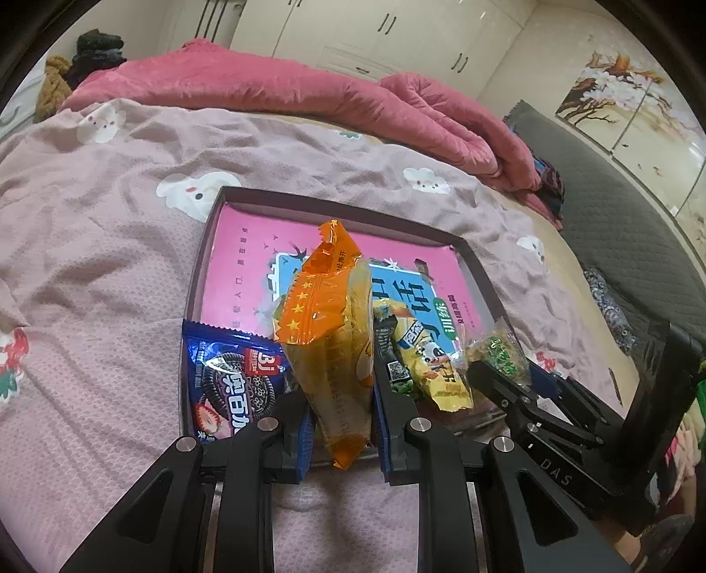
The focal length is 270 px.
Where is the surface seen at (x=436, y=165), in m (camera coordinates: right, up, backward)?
(0.175, 0.271, -0.469)

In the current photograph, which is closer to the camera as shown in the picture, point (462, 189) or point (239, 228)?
point (239, 228)

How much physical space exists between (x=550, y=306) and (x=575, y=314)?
0.119 metres

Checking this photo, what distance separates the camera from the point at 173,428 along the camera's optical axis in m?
0.121

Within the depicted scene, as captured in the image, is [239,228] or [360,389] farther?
[239,228]

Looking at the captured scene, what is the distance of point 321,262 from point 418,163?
460 mm

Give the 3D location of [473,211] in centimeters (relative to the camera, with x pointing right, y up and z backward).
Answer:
(23.8, 17.1, -45.7)

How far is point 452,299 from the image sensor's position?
0.953 ft

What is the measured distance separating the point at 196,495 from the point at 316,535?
0.358 feet

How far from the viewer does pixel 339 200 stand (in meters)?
0.305

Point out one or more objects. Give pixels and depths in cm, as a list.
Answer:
- blue cookie packet [234, 387]: 12.3 cm
- dark shallow tray [200, 269]: 17.0 cm
- yellow pouch [433, 370]: 16.6 cm
- tall orange-and-yellow plastic snack packet [331, 344]: 6.8 cm

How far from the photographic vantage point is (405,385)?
6.65 inches

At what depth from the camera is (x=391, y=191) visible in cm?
36.3

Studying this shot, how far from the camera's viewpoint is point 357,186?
0.332 m

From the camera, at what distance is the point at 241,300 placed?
0.627 ft

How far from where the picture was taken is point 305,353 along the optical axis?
6.7 centimetres

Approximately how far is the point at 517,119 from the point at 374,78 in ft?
4.252
